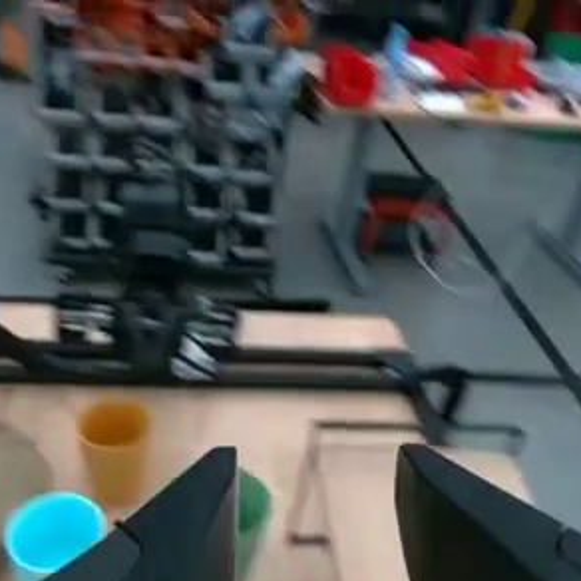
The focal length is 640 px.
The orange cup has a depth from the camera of 27.2 inches.
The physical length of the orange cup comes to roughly 4.4 inches.
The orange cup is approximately 2.5 inches in width.
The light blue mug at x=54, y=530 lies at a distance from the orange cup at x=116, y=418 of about 5.5 inches.
